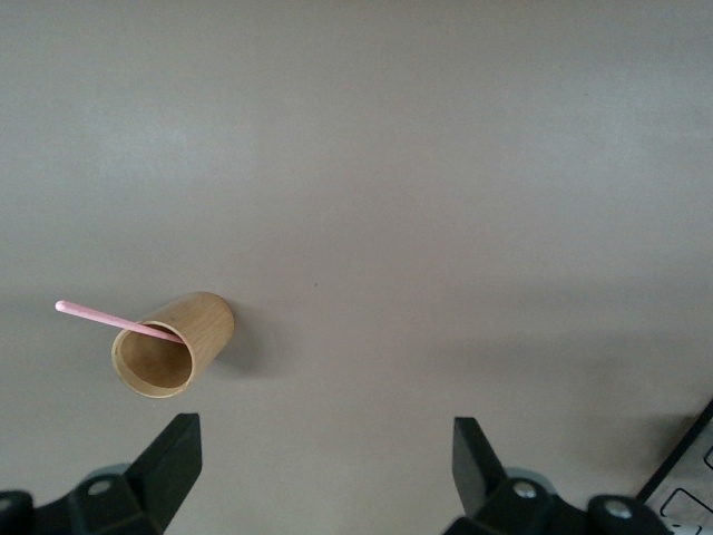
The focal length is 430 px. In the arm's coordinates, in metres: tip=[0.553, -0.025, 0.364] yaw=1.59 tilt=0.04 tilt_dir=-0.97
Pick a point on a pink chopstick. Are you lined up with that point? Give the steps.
Pink chopstick: pixel (65, 307)
Spot straight below the gripper: (356, 277)
Gap right in the picture ≈ -0.214 m
Gap up in the picture ≈ 0.013 m (measured parallel to the ground, though from here the point appears below the landing spot)
Picture right, in the arm's axes = (cos(yaw), sin(yaw)) = (cos(1.59), sin(1.59)) = (-0.019, 1.000)
Picture up, in the arm's axes = (-sin(yaw), cos(yaw)) = (-1.000, -0.019)
Move = gap right * picture right + gap up * picture up = -0.214 * (-0.019, 1.000) + 0.013 * (-1.000, -0.019) = (-0.009, -0.214) m
Target = tip + move = (0.553, -0.025) + (-0.009, -0.214) = (0.544, -0.239) m
Distance to move = sqrt((-0.009)^2 + (-0.214)^2) = 0.214 m
Lined up (within 0.02 m)? 0.214 >= 0.02, so no
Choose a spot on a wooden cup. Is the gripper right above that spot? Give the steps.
Wooden cup: pixel (157, 367)
Spot straight below the gripper: (356, 277)
Gap right in the picture ≈ -0.212 m
Gap up in the picture ≈ -0.081 m
Picture right, in the arm's axes = (cos(yaw), sin(yaw)) = (cos(1.59), sin(1.59)) = (-0.019, 1.000)
Picture up, in the arm's axes = (-sin(yaw), cos(yaw)) = (-1.000, -0.019)
Move = gap right * picture right + gap up * picture up = -0.212 * (-0.019, 1.000) + (-0.081) * (-1.000, -0.019) = (0.085, -0.210) m
Target = tip + move = (0.553, -0.025) + (0.085, -0.210) = (0.638, -0.235) m
Distance to move = sqrt(0.085^2 + (-0.210)^2) = 0.227 m
Lined up (within 0.02 m)? 0.227 >= 0.02, so no
